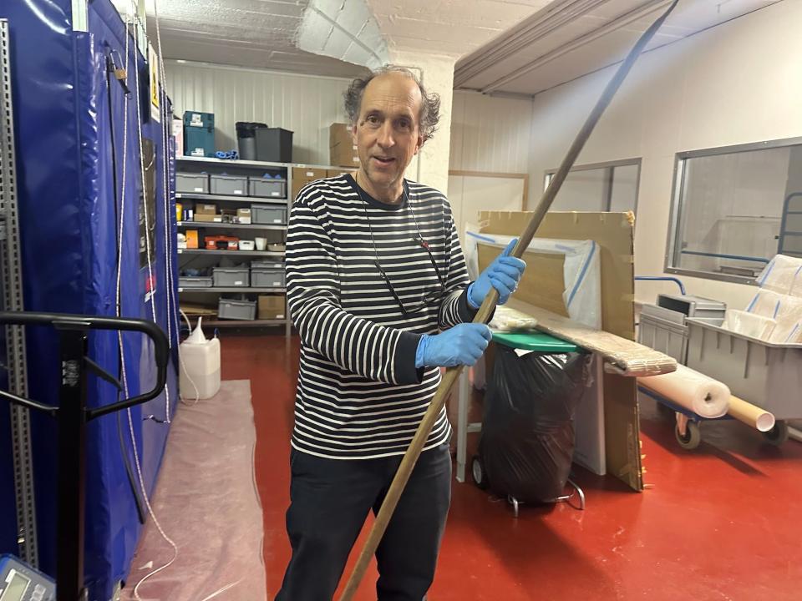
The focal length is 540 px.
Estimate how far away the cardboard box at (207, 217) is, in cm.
535.5
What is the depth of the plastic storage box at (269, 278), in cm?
555.9
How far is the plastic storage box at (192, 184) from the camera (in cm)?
521.9
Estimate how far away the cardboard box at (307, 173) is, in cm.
548.8
